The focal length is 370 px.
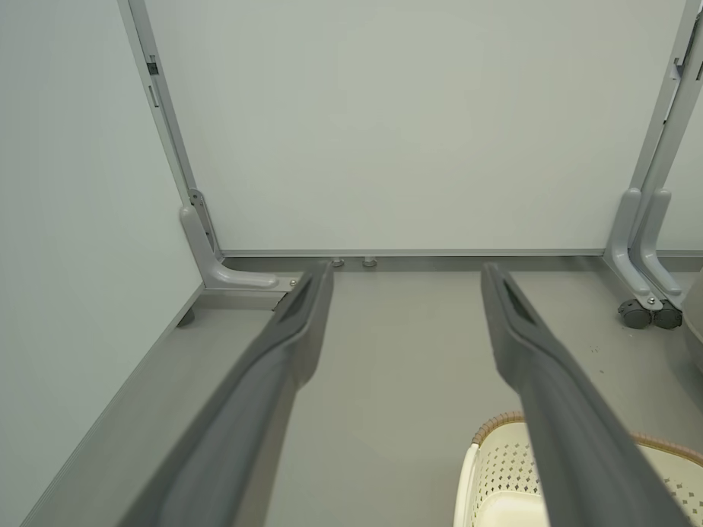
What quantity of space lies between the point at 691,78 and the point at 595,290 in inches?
18.68

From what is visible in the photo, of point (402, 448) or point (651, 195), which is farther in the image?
point (651, 195)

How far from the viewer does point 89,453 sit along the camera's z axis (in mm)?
633

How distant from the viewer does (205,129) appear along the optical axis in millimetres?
776

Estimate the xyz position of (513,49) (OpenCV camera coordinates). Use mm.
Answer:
(291, -389, 629)

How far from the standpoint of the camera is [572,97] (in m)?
0.66

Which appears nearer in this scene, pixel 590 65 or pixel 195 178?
pixel 590 65

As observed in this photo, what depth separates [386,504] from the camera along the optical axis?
1.705 ft

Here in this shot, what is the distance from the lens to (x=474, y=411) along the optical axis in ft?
2.02

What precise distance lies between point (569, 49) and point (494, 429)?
65.6cm

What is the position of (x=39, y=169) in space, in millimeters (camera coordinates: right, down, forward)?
(-369, -112, 469)

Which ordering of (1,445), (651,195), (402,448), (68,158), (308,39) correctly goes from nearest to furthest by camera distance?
(1,445)
(68,158)
(402,448)
(308,39)
(651,195)

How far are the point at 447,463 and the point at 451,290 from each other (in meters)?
0.41

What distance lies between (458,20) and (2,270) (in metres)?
0.73

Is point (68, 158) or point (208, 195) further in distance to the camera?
point (208, 195)

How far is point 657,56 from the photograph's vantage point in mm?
601

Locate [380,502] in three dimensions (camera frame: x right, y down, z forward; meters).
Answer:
(0.041, 0.335, 0.524)

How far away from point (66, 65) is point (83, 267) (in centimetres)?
26.0

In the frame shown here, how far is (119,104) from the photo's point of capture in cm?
58.1

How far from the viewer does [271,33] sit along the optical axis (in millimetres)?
662

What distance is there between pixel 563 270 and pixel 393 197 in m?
0.48

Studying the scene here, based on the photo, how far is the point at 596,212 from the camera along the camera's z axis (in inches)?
30.84

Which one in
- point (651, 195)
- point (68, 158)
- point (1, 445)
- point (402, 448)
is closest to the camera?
point (1, 445)
